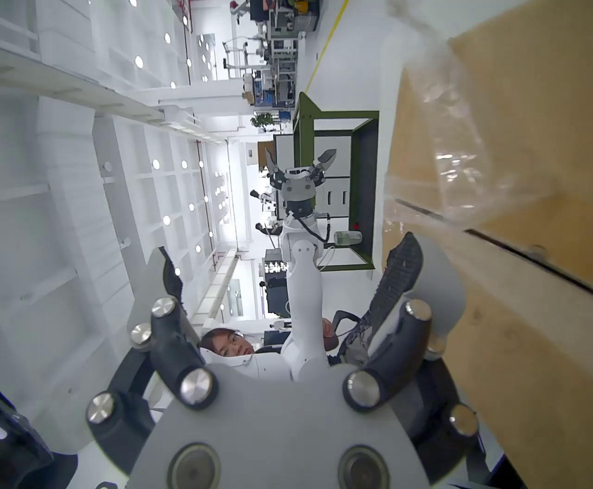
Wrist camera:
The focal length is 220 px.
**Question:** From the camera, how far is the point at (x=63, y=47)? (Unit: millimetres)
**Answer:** approximately 2794 millimetres

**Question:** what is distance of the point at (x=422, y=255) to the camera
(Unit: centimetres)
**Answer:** approximately 8.0 centimetres

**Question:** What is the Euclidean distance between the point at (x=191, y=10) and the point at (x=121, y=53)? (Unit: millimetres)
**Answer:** approximately 2918 millimetres

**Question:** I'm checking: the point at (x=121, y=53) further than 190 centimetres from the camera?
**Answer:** yes

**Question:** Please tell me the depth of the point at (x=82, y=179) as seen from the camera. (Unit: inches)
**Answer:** approximately 143.0 inches

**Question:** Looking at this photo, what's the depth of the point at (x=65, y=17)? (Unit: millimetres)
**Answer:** approximately 2697 millimetres

